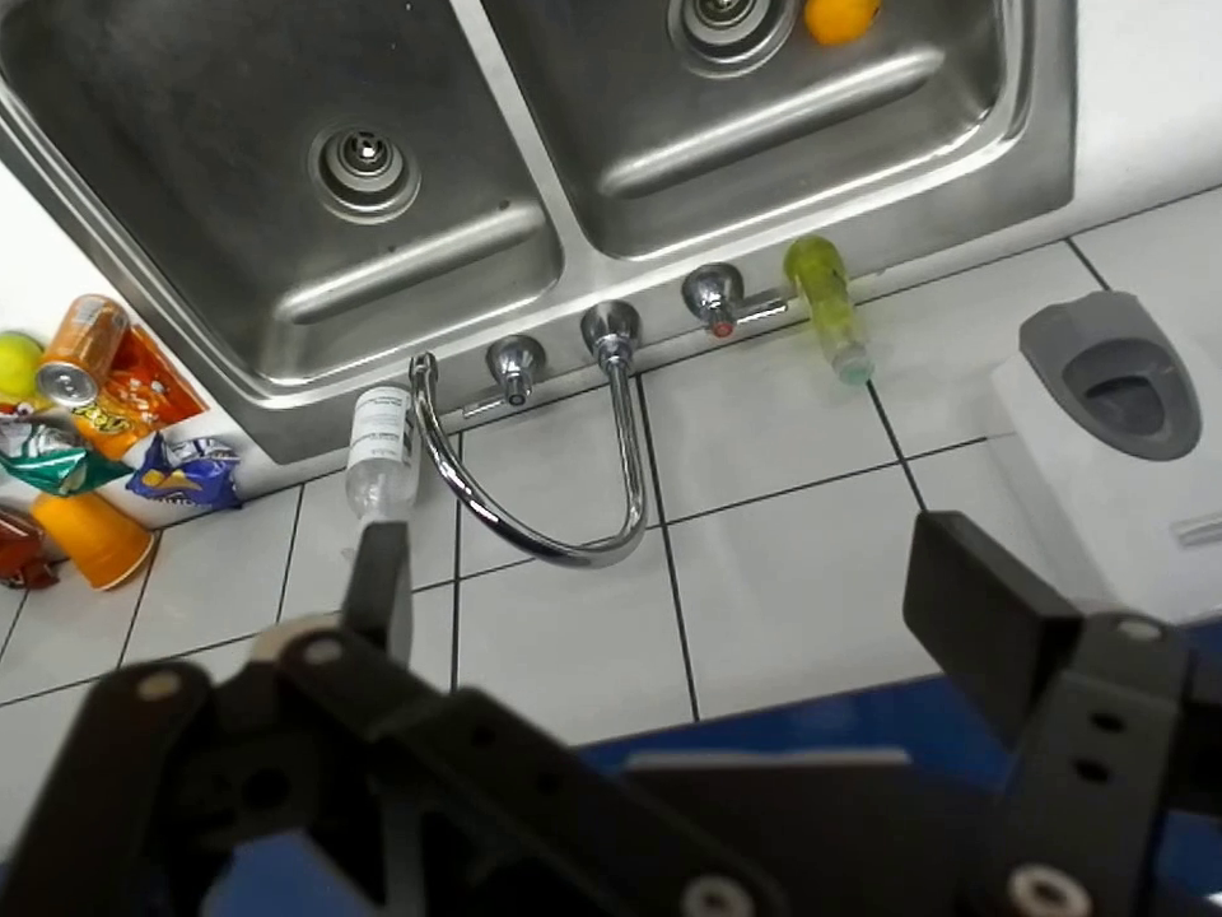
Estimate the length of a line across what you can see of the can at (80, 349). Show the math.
Actual span: about 6.0 cm
Endpoints: (54, 336), (111, 365)
Apparent span = sqrt((111 - 54)^2 + (365 - 336)^2) = 64 px
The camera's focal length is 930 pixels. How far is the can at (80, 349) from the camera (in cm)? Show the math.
Distance = focal length * actual span / apparent span = 930 * 6.0 / 64 = 87.2 cm
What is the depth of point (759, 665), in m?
0.678
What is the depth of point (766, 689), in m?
0.661
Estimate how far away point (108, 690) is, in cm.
10.7
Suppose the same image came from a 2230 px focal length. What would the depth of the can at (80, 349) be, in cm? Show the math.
Distance = focal length * actual span / apparent span = 2230 * 6.0 / 64 = 209.1 cm
